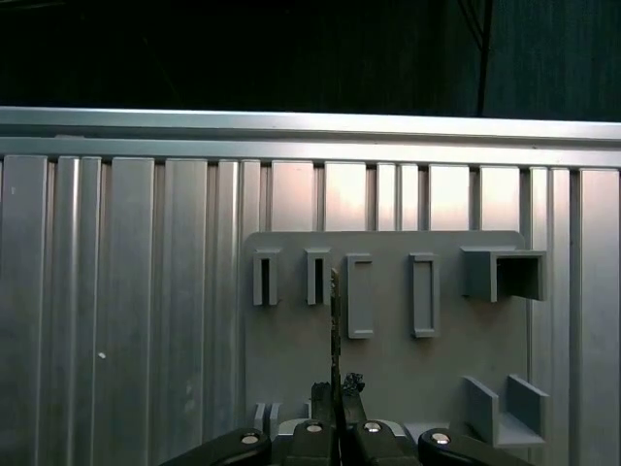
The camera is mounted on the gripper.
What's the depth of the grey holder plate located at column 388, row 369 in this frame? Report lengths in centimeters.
about 27.9 cm
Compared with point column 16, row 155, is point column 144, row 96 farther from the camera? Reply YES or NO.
YES
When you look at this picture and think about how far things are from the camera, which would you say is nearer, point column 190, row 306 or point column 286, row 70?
point column 190, row 306
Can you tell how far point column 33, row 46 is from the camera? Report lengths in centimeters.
about 108.8 cm
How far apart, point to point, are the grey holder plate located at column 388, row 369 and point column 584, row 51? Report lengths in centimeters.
about 135.1 cm
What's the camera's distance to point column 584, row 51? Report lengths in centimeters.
about 115.9 cm
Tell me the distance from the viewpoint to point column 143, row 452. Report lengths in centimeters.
about 27.9 cm
